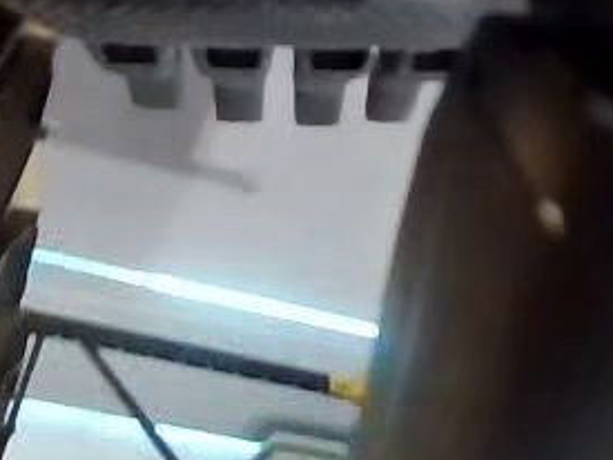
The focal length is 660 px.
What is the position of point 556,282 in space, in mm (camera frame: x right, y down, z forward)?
(16, 3, 45)

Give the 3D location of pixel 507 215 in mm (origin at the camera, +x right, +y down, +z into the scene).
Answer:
(14, -1, 48)

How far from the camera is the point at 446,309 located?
54 mm

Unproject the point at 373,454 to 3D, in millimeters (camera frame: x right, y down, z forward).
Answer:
(7, 23, 69)

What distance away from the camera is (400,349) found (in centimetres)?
6.3

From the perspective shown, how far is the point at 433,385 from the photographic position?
2.21 inches

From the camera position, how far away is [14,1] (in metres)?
0.06

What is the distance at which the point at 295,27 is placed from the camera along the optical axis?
72 mm

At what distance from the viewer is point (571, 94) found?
44mm

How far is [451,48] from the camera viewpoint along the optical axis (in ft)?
0.29

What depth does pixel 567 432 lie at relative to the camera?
0.153 feet

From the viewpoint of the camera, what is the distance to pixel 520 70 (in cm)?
4.8
